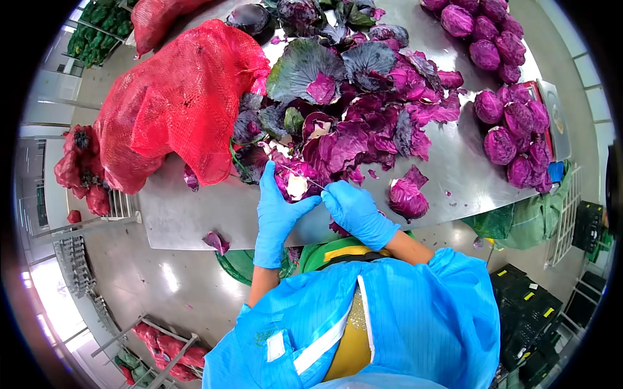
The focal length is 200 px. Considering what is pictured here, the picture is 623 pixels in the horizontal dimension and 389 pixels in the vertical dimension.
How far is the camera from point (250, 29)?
38.0 centimetres

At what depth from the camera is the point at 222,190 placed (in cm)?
48.8

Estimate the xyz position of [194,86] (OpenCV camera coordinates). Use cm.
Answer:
(-23.5, -19.9, 28.9)

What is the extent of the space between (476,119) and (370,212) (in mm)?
428

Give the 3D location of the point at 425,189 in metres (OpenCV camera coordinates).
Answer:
(0.264, -0.003, 0.438)

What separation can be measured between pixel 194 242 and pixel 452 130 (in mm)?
799

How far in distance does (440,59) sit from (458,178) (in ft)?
1.13

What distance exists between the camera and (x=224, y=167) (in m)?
0.39

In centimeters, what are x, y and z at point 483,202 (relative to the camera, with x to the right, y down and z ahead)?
(47.4, 3.5, 42.3)

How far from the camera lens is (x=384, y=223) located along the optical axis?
0.34 m

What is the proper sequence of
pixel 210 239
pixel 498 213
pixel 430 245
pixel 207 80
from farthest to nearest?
pixel 430 245, pixel 498 213, pixel 210 239, pixel 207 80

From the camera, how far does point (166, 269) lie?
4.701 ft

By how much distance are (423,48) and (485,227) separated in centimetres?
100.4

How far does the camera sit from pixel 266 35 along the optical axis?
1.412 feet

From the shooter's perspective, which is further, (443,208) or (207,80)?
(443,208)

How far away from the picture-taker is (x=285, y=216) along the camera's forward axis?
1.124 feet

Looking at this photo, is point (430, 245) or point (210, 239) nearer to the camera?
point (210, 239)

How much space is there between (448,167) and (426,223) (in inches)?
6.07

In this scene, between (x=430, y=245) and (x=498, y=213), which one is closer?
(x=498, y=213)

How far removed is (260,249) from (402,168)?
35.7 cm

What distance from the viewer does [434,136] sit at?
42.1cm

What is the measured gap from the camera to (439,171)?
1.403ft

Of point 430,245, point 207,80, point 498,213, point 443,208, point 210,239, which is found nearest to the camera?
point 207,80
